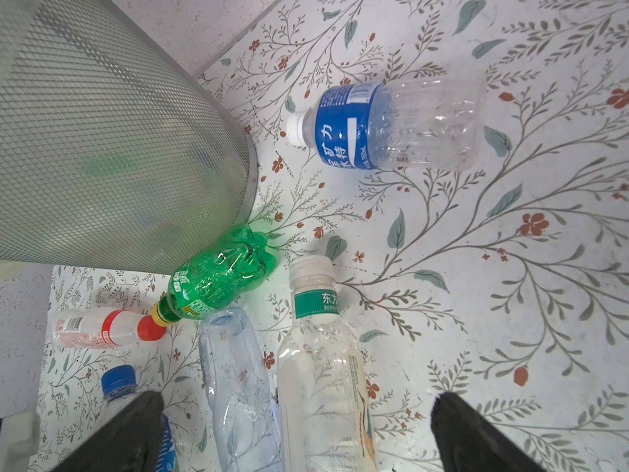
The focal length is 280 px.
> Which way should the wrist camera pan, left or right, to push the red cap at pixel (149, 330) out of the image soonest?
right
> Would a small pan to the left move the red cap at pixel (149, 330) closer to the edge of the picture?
no
